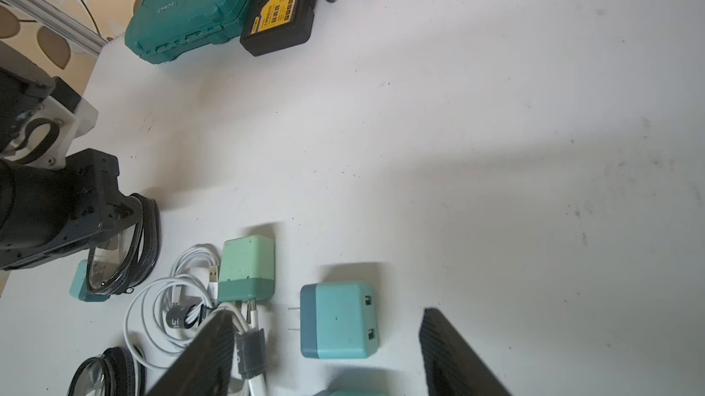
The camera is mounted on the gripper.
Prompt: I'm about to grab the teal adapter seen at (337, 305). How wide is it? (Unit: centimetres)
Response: 5.0cm

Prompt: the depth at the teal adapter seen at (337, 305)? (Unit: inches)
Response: 7.2in

